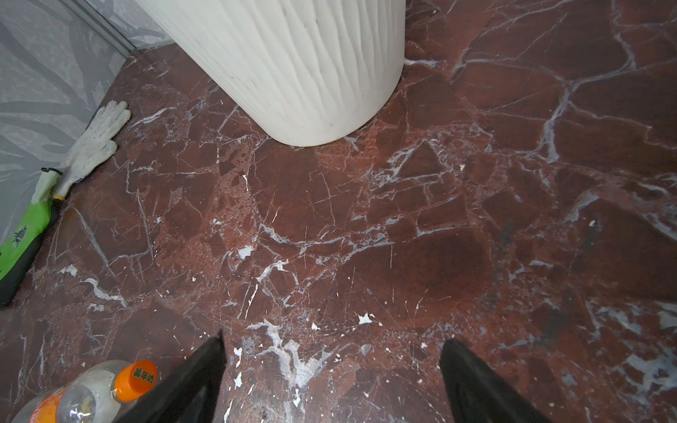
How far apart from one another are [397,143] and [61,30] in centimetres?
79.4

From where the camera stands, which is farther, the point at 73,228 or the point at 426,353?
the point at 73,228

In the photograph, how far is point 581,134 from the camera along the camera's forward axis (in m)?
0.208

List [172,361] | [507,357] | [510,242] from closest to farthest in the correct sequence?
[507,357] → [510,242] → [172,361]

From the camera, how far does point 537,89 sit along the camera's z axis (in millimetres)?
233

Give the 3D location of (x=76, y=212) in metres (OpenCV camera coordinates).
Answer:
(-0.466, -0.003, 0.438)

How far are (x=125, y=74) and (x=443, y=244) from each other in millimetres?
756

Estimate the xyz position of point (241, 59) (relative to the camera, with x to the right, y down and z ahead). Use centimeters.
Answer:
(-6.9, -11.3, 18.8)

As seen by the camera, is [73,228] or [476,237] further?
[73,228]

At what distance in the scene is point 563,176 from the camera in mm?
202

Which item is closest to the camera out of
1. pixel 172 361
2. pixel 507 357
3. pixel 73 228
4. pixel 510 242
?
pixel 507 357

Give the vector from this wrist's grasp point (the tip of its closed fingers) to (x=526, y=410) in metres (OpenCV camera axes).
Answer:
(0.050, -0.005, -0.035)

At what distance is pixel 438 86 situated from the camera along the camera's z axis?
0.270 metres

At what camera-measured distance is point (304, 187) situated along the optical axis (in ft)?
0.942

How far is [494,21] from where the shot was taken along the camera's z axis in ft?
0.896

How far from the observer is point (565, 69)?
230 millimetres

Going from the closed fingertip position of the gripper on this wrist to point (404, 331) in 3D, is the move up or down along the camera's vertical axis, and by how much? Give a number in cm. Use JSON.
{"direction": "down", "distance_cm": 4.4}

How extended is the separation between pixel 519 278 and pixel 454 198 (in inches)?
3.09

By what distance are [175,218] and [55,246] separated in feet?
0.928

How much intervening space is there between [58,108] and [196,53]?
63.2 cm

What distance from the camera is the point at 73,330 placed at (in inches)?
13.42

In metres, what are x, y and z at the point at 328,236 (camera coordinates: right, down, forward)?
(-0.001, 0.024, 0.256)

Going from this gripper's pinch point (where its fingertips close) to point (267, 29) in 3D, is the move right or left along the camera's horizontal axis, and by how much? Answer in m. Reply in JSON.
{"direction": "left", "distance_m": 0.042}

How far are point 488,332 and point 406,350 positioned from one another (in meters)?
0.064

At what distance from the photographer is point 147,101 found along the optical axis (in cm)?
48.3

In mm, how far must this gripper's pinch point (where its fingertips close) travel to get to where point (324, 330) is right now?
143
